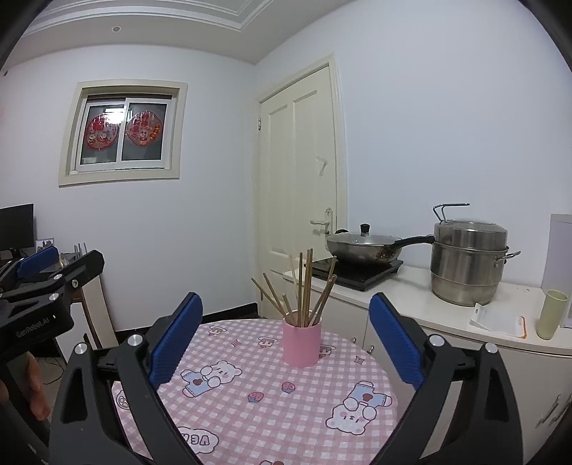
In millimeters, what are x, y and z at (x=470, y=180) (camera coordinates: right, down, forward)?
(769, -218, 654)

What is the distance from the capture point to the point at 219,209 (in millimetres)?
1792

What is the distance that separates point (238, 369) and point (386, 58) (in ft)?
4.83

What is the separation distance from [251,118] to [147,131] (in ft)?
3.12

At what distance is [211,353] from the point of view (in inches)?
17.71

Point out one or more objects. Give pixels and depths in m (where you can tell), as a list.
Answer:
- lidded wok (365,247): 0.719 m
- green cup (552,315)
- pink cup (302,343): 0.406 m
- steel steamer pot (468,265): 0.448 m
- pink checked cloth (272,411): 0.287 m
- closed door (300,186): 1.486 m

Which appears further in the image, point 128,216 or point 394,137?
point 128,216

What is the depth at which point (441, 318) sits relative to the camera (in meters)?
0.43

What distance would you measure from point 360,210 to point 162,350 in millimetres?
1167

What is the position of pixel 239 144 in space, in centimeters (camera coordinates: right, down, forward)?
(-40.1, -78.8, 183.6)

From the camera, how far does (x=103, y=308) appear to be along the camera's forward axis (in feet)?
3.52

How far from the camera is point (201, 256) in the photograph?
173.3 centimetres

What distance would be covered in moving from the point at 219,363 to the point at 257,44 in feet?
7.56

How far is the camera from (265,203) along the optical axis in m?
1.84

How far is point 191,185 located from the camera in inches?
64.07

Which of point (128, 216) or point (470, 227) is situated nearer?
point (470, 227)

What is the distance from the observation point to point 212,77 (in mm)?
1584

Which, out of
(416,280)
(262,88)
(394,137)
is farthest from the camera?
(262,88)
